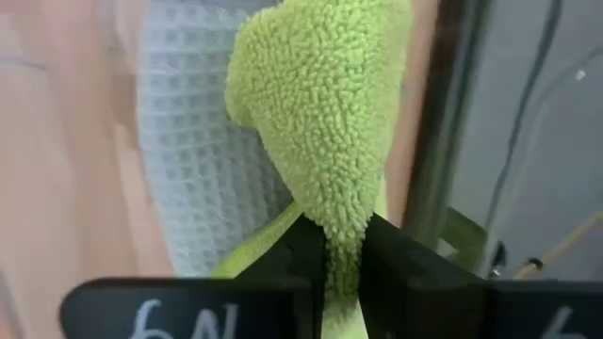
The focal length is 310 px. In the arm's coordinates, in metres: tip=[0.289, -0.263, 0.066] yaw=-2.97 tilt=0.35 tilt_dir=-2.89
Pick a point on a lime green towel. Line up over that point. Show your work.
Lime green towel: pixel (324, 112)
Going straight down, the gripper lands at: (274, 161)
Error right in the picture ≈ -0.010 m (measured in the arm's xy plane; from this camera angle, the point appears right of the landing spot)
Error up in the picture ≈ 0.041 m
Picture right, in the arm's axes = (cos(yaw), sin(yaw)) = (cos(-2.97), sin(-2.97)) = (-0.985, -0.171)
Picture up, in the arm's axes = (-sin(yaw), cos(yaw)) = (0.171, -0.985)
Move = error right × picture right + error up × picture up = -0.010 × (-0.985, -0.171) + 0.041 × (0.171, -0.985) = (0.017, -0.039) m
Target = tip + move = (0.289, -0.263) + (0.017, -0.039) = (0.306, -0.302) m
Distance to move = √(0.017² + (-0.039)²) = 0.043 m
Lined up already (within 0.02 m)? 0.043 ≥ 0.02, so no
